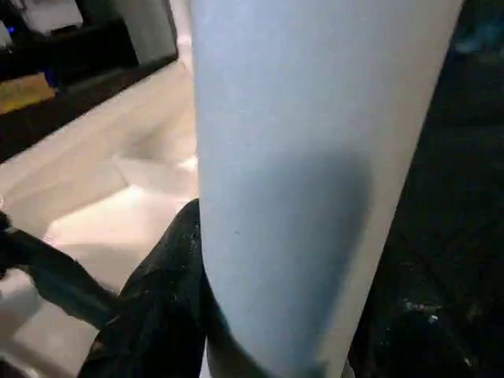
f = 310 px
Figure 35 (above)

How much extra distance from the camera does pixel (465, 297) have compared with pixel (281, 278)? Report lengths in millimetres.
175
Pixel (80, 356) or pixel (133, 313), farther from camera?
pixel (80, 356)
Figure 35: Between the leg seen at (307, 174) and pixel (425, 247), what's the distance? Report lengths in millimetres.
277
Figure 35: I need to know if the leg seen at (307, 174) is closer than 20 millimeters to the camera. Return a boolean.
false
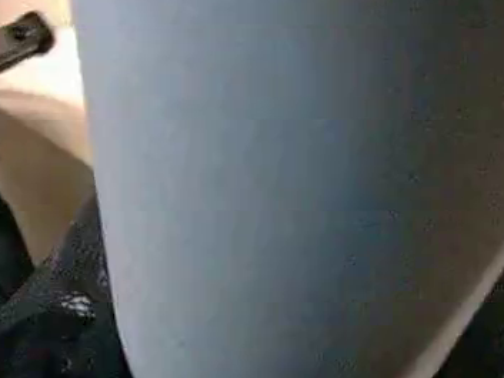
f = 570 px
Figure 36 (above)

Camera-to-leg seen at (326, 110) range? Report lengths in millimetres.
46
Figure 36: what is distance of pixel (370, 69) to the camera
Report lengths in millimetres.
43
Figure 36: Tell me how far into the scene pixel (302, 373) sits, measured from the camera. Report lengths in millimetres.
66
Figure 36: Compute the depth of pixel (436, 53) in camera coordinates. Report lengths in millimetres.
42
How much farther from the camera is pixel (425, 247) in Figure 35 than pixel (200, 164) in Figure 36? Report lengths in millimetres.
227
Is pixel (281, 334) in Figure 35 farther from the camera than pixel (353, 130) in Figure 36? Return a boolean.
true
